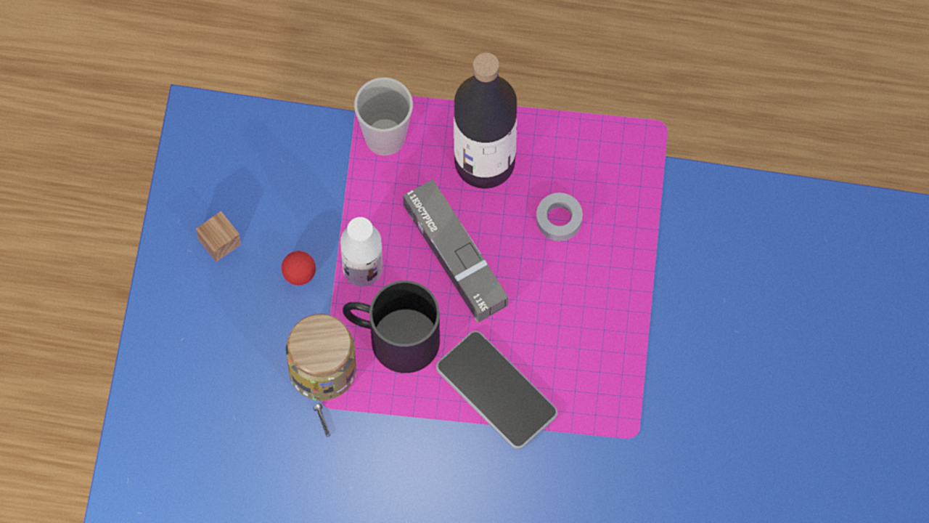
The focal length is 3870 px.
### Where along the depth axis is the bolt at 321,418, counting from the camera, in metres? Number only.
4.69

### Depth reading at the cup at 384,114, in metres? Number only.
4.82

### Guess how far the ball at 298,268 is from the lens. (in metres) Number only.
4.72

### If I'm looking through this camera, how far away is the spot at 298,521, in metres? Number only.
4.65

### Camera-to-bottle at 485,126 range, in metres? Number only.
4.62

